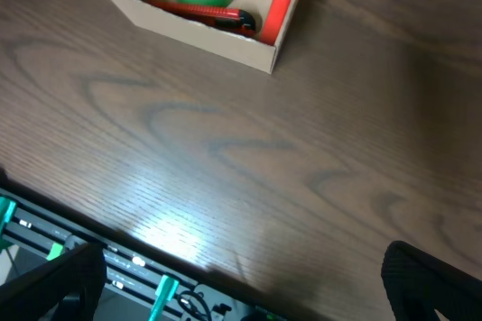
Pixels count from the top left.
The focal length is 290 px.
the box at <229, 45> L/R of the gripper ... Left.
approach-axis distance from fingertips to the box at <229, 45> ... 267 mm.
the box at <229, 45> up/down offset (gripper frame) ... Up: 50 mm.
